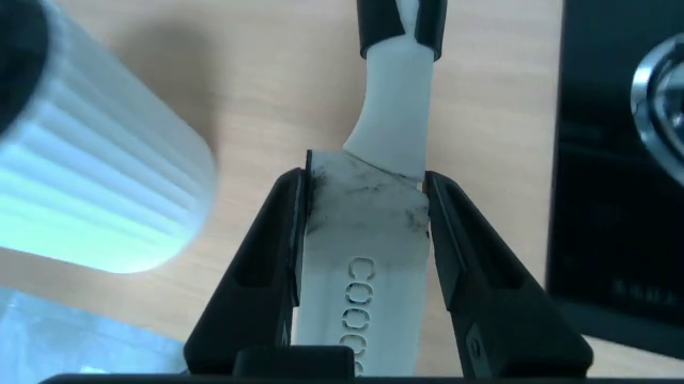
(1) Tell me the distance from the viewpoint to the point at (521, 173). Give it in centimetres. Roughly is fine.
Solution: ~37cm.
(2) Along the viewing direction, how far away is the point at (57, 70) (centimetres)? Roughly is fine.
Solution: ~20cm.
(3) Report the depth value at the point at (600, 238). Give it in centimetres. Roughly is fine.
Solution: ~34cm.
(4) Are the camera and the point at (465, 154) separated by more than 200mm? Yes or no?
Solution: Yes.
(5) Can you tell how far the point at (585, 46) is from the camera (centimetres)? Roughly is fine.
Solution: ~42cm.
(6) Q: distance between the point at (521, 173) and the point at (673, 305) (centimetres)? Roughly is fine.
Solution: ~17cm.
